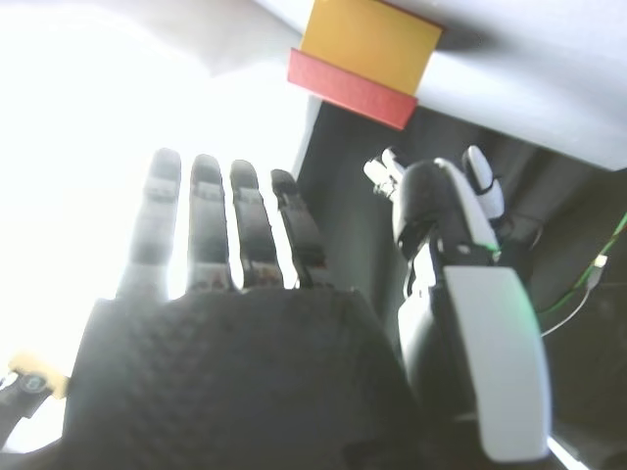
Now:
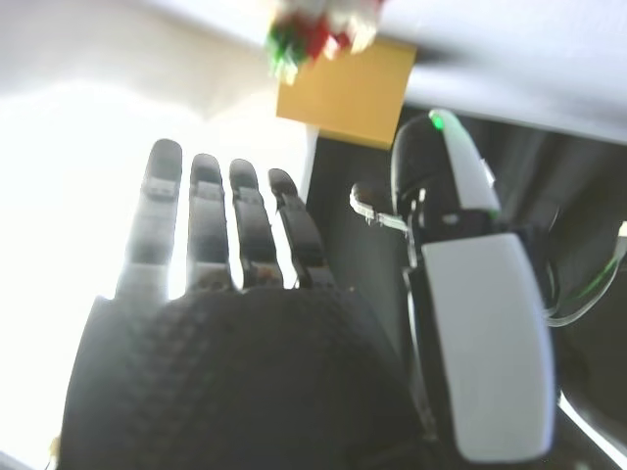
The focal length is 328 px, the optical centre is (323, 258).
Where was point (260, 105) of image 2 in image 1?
[269, 69]
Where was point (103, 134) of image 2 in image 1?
[109, 65]
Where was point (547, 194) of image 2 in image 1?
[527, 206]
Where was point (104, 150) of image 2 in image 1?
[107, 81]
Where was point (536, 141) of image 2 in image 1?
[524, 154]
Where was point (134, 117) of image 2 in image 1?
[143, 54]
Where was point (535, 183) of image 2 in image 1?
[518, 194]
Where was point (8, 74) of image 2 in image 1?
out of view
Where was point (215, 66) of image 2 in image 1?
[231, 20]
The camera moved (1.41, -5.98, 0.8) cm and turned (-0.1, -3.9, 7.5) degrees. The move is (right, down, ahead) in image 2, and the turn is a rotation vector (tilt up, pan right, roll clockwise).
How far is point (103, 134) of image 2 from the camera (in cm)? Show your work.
Match in image 1: (109, 65)
Lens distortion: too large to triangulate
Estimated depth: about 49.8 cm
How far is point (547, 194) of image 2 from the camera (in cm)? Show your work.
Match in image 1: (527, 206)
Lens distortion: small
Without the rotation = (527, 206) rotated by (0.1, 3.9, -7.5) degrees = (550, 174)
Disparity in y = 174 - 194 = -20 px
Pixels from centre = 174 - 258 = -84 px
Depth = (focal length * move down - pixels from centre * move ahead) / disparity = (328 * (-5.98) - (-84) * 0.8) / (-20) = (-1961.44 - (-67.2)) / (-20) = -1894.24 / (-20) = 94.7 cm
